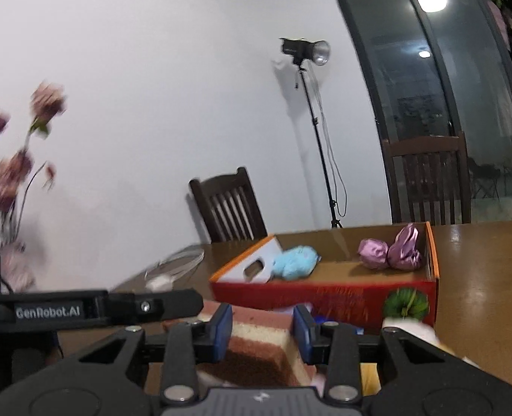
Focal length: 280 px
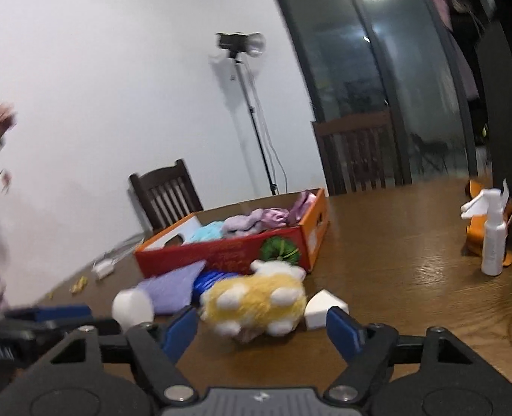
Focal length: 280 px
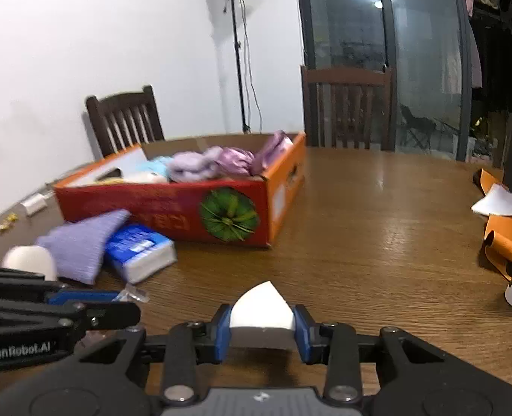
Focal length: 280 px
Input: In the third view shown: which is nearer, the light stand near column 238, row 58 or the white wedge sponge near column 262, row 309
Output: The white wedge sponge
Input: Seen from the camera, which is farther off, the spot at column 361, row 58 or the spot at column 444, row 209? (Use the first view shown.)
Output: The spot at column 361, row 58
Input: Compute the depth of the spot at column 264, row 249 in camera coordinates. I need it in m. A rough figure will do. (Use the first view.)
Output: 0.6 metres
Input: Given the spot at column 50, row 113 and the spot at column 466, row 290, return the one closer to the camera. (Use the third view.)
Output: The spot at column 466, row 290
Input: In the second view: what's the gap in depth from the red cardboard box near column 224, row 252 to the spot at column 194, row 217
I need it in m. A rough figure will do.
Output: 0.3 metres
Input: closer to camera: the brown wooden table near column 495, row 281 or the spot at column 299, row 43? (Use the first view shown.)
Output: The brown wooden table near column 495, row 281
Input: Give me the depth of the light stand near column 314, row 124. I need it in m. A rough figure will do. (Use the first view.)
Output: 1.8 metres
